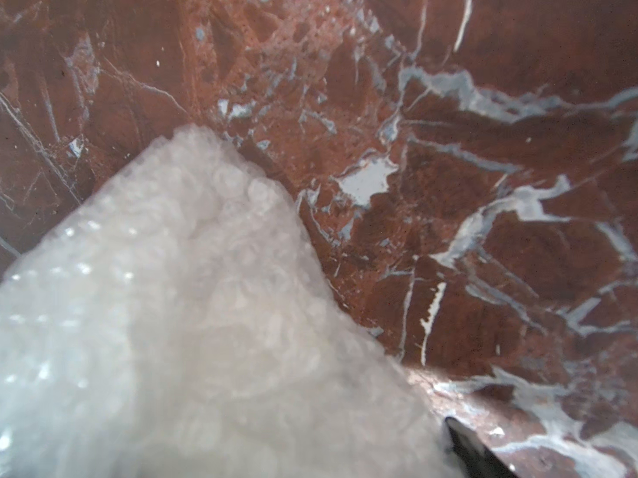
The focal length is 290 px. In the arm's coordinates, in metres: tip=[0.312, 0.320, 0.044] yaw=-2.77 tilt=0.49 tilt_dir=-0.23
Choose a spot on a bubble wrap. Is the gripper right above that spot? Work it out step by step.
Bubble wrap: at (153, 423)
Going straight down, the gripper lands at: (342, 369)
Gap right in the image: about -0.028 m
Gap up in the image: about 0.016 m, ignoring height (the point only appears below the landing spot because of the viewpoint)
Image right, in the arm's axes = (cos(yaw), sin(yaw)) = (cos(-2.77), sin(-2.77)) = (-0.932, -0.363)
Image up, in the arm's axes = (-sin(yaw), cos(yaw)) = (0.363, -0.932)
Move = gap right * image right + gap up * image up = -0.028 * (-0.932, -0.363) + 0.016 * (0.363, -0.932) = (0.032, -0.005) m
New position = tip + move = (0.312, 0.320) + (0.032, -0.005) = (0.344, 0.315) m
Length of the move = sqrt(0.032^2 + (-0.005)^2) = 0.032 m
Lined up (within 0.02 m)? 0.032 >= 0.02, so no
